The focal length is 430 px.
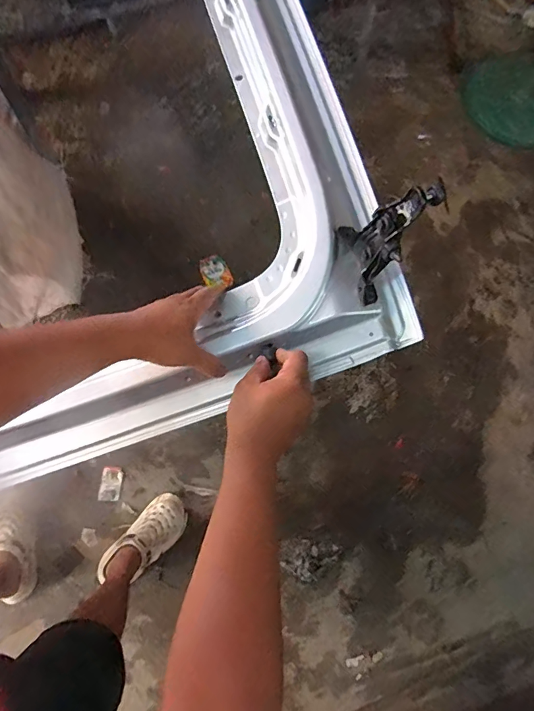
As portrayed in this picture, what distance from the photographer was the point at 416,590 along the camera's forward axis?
4.252 feet

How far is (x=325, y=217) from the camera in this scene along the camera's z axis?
1.865 ft

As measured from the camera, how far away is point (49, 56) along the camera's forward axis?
1567 millimetres

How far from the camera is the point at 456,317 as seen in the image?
151.2 cm

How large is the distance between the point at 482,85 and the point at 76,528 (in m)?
2.061

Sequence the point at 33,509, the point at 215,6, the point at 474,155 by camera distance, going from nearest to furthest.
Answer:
the point at 215,6 < the point at 33,509 < the point at 474,155

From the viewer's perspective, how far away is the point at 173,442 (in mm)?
1299

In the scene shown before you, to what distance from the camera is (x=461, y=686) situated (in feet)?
4.032

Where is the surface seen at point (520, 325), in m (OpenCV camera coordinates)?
(0.860, -0.102, 1.472)

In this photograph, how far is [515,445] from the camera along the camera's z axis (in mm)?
1423

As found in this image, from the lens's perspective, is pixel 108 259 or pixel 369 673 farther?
pixel 108 259

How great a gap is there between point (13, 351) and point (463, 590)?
143.8 centimetres

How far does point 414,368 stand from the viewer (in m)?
1.422

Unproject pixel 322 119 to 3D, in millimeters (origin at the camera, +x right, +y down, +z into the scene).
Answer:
(75, -322, 589)

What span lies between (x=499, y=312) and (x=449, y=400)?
14.21 inches

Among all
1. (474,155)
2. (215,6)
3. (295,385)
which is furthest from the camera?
(474,155)

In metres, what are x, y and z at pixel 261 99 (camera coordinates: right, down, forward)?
(-0.009, -0.369, 0.621)

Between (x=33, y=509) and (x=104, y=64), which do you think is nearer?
(x=33, y=509)

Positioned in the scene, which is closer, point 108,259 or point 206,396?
point 206,396

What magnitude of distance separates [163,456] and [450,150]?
1503 mm

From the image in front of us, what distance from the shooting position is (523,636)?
127.2cm

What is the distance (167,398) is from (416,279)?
1.212 meters

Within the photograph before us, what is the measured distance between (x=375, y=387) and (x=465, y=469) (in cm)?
39.3
